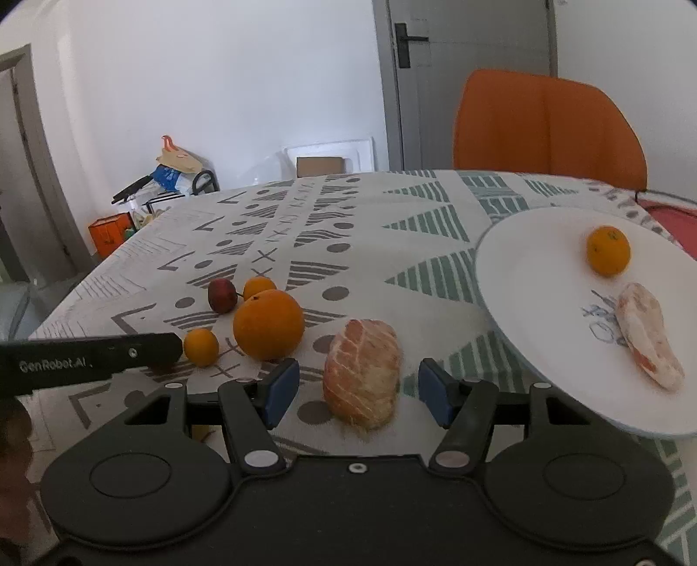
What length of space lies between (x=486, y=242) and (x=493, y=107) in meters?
0.511

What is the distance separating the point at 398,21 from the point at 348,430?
1.606 m

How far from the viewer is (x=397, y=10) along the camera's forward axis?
1.063 metres

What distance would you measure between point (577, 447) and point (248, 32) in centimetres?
182.5

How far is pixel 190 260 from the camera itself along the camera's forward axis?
0.288 metres

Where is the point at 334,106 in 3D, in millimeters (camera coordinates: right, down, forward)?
(-117, -885, 1405)

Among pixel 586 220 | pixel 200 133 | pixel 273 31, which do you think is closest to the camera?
pixel 586 220

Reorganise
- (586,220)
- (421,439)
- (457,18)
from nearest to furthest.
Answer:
1. (421,439)
2. (586,220)
3. (457,18)

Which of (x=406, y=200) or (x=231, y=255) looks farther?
(x=406, y=200)

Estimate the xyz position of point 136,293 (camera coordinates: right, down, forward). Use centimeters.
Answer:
(-21.0, 0.5, 25.6)

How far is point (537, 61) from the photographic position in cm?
109.0

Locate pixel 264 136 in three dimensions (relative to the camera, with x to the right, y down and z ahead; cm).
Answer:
(-49.1, -79.6, 152.5)

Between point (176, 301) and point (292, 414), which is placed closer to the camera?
point (292, 414)

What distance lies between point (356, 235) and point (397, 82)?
1.369m

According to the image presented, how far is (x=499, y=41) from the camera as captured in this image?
1076 mm

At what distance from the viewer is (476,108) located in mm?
529

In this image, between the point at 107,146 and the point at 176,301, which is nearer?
the point at 176,301

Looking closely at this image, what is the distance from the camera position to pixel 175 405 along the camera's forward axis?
73 millimetres

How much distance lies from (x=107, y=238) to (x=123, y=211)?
47.7cm

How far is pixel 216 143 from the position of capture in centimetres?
156.0

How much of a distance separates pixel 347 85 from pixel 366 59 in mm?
158

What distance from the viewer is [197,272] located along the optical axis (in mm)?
266

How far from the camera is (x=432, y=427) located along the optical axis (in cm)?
13.8
